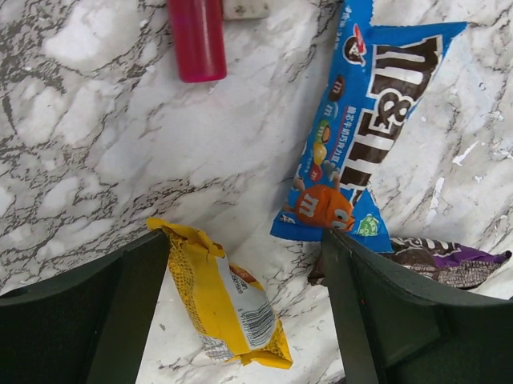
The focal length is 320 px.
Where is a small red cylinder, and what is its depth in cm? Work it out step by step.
Location: (196, 19)
Endpoints: (173, 42), (222, 38)
Apparent size = √((222 − 173)² + (42 − 38)²) = 49 px
True size ≈ 1.9 cm
Depth = focal length × true size ÷ apparent size = 320 × 1.9 ÷ 49 = 12.4 cm
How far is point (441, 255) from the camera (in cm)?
19.3
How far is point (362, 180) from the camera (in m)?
0.138
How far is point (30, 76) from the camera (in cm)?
12.6
